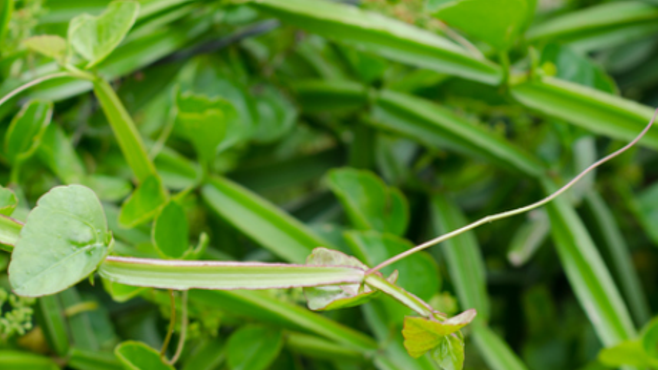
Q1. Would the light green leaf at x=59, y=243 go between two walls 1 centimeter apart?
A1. no

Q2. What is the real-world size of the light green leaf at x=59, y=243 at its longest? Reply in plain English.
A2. Measured end to end, the light green leaf at x=59, y=243 is approximately 4.2 centimeters.

